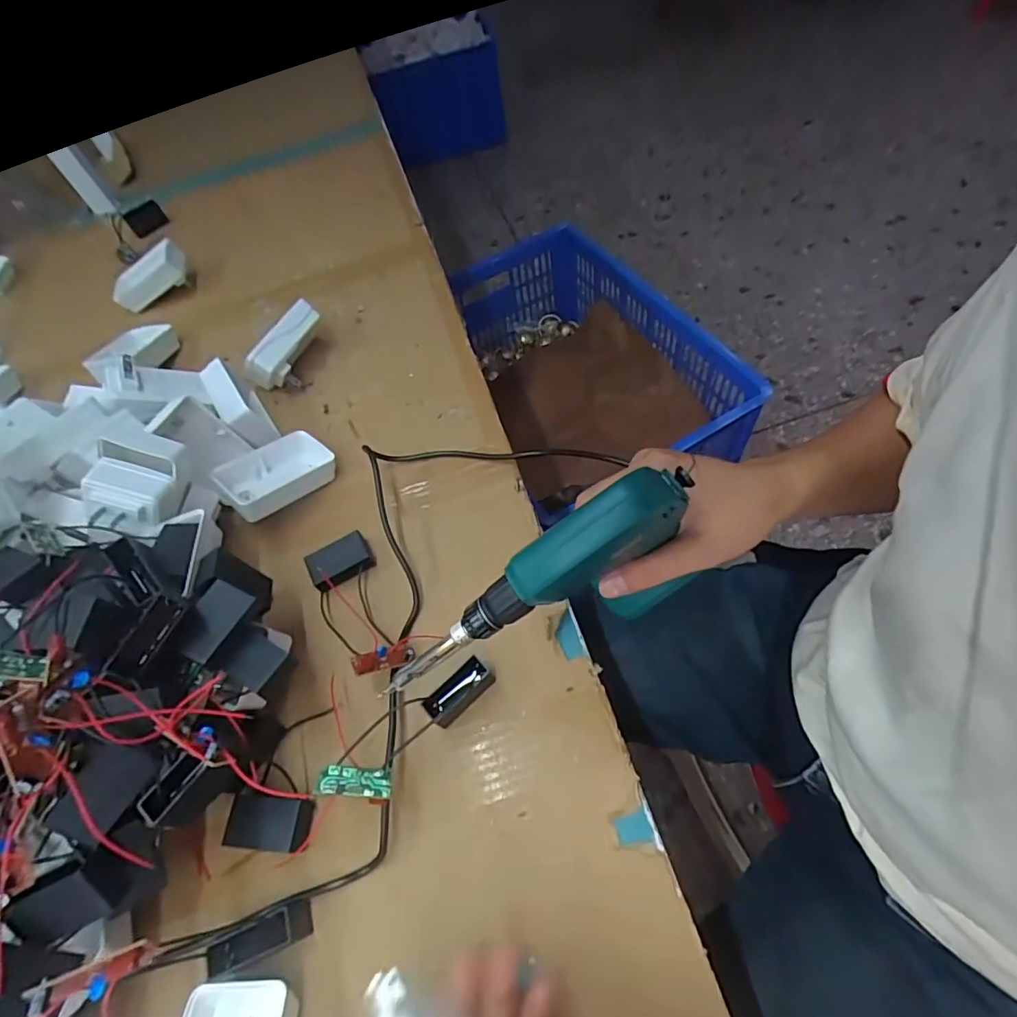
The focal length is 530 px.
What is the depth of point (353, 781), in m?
0.312
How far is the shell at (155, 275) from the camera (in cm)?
63.2
